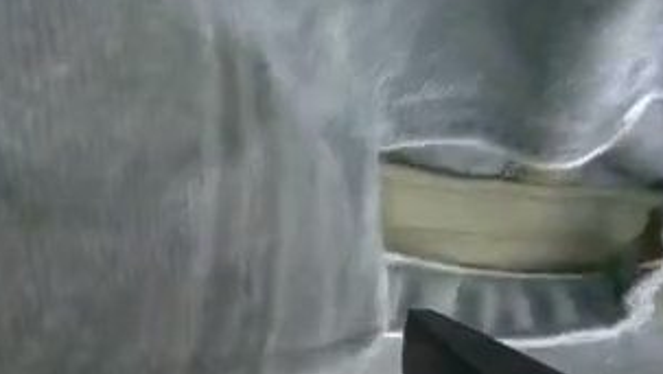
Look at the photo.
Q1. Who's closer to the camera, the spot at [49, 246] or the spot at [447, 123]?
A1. spot at [49, 246]

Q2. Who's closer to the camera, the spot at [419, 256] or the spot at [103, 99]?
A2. spot at [103, 99]

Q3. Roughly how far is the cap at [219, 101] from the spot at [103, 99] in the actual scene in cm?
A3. 1.3

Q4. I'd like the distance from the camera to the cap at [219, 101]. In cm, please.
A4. 8.0

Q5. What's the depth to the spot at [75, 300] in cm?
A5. 7.2

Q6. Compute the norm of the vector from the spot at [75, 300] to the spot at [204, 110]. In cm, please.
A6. 2.5

